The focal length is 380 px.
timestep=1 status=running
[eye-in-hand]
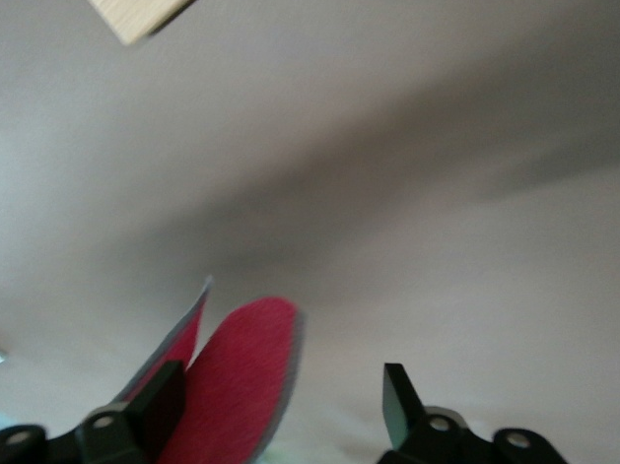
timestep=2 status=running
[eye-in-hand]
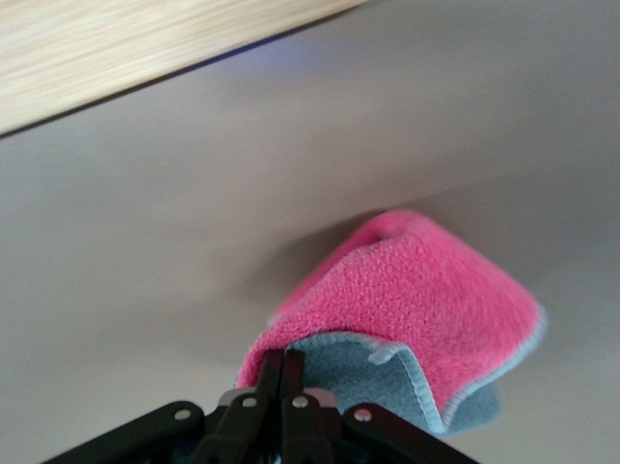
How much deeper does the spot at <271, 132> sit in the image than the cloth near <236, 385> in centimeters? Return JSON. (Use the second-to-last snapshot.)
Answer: {"result_cm": 11.1}
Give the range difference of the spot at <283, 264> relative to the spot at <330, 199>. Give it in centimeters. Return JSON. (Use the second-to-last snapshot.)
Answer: {"result_cm": 6.1}
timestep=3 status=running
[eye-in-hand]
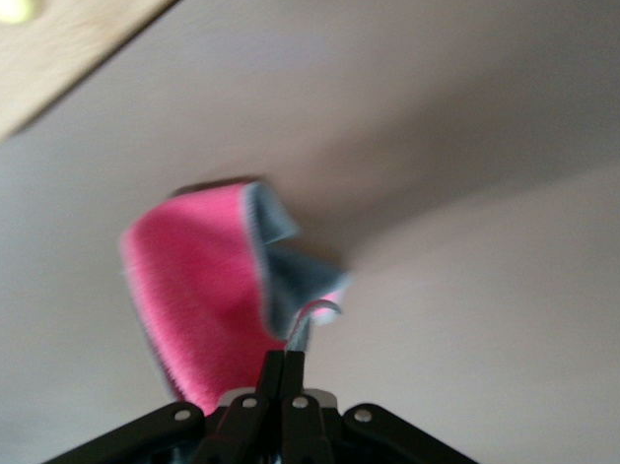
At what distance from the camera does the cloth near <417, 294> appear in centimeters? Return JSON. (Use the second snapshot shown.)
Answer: {"result_cm": 16.1}
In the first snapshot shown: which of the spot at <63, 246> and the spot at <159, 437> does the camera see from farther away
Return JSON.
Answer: {"result": "spot at <63, 246>"}
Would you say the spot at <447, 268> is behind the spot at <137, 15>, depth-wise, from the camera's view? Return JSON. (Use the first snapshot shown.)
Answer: {"result": true}
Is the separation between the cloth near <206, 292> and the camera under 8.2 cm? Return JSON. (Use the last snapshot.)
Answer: {"result": false}
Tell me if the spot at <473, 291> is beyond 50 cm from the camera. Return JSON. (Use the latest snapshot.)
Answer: {"result": false}
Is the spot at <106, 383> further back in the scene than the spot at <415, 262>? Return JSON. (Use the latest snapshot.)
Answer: {"result": true}
